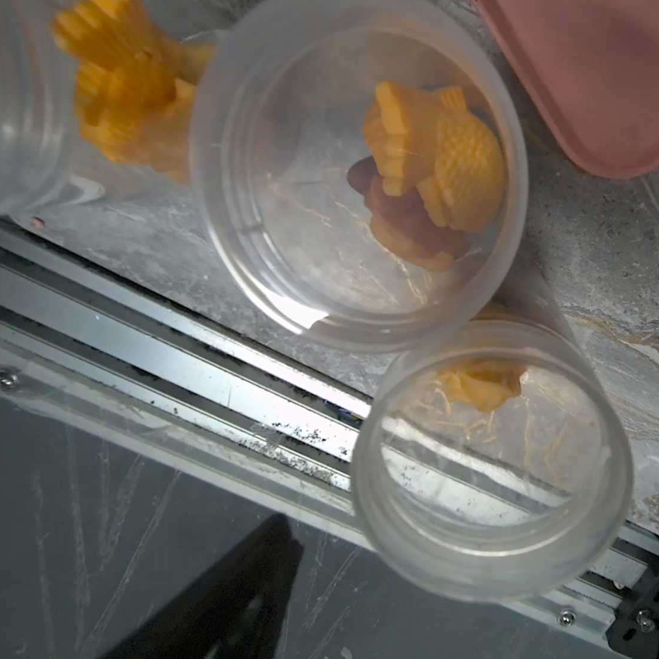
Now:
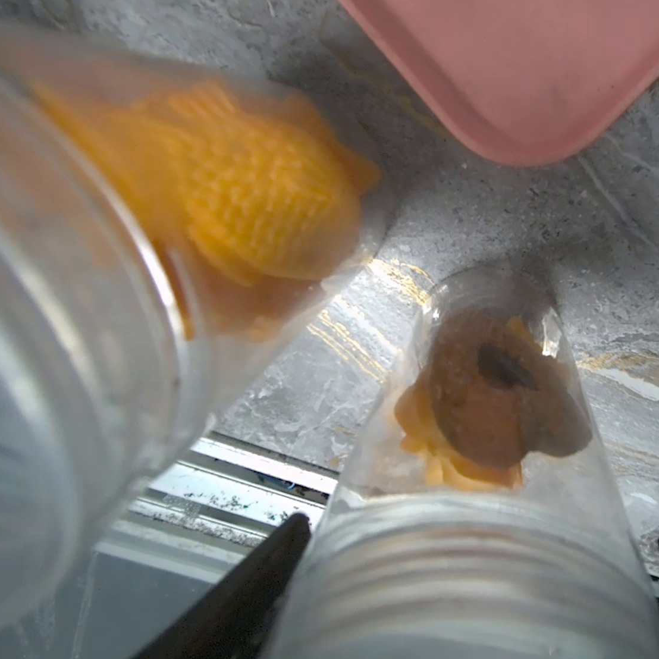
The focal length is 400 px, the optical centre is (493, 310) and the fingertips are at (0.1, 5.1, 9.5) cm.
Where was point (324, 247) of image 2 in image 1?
[484, 209]
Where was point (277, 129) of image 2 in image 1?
[481, 125]
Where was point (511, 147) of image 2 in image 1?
[597, 163]
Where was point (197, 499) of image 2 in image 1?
[282, 429]
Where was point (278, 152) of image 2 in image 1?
[481, 139]
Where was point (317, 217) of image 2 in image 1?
[489, 187]
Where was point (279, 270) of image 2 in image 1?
[459, 220]
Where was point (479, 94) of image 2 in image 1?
[579, 123]
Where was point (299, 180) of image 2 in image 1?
[488, 160]
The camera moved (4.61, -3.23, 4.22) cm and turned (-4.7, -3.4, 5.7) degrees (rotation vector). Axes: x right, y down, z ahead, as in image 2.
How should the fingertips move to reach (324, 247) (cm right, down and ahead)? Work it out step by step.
In image 1: (484, 209)
Lens distortion: small
Corrected for the turn = (484, 209) rotated by (4.7, 3.4, -5.7) degrees = (496, 174)
Shift in x = 496 - 324 = 172 px
Pixels from centre = 496 - 493 = 3 px
Depth = (focal length · move right - pixels from centre · move ahead) / shift = (400 · 4.61 - 3 · 4.22) / 172 = (1844 - 12.66) / 172 = 1831.34 / 172 = 10.6 cm
Right of the camera = (x - centre x) · depth / focal length = (324 - 493) · 10.6 / 400 = -4.5 cm
Down from the camera = (y - centre y) · depth / focal length = (247 - 310) · 10.6 / 400 = -1.7 cm
From the fingertips = (right, down, depth) - fingertips = (-4.5, -1.7, 10.6) - (0.1, 5.1, 9.5) = (-4.6, -6.8, 1.1) cm
Between the fingers? no
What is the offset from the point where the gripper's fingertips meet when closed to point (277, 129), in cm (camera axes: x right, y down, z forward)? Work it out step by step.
In image 1: (481, 125)
Lens distortion: small
Corrected for the turn = (481, 125) rotated by (4.7, 3.4, -5.7) degrees = (484, 85)
Shift in x = 484 - 277 = 207 px
Pixels from centre = 484 - 493 = -9 px
Depth = (focal length · move right - pixels from centre · move ahead) / shift = (400 · 4.61 - (-9) · 4.22) / 207 = (1844 - (-37.98)) / 207 = 1881.98 / 207 = 9.1 cm
Right of the camera ≈ -4.9 cm
Down from the camera ≈ -3.8 cm
From the fingertips = (right, down, depth) - fingertips = (-4.9, -3.8, 9.1) - (0.1, 5.1, 9.5) = (-5.0, -8.9, -0.4) cm
Between the fingers? no
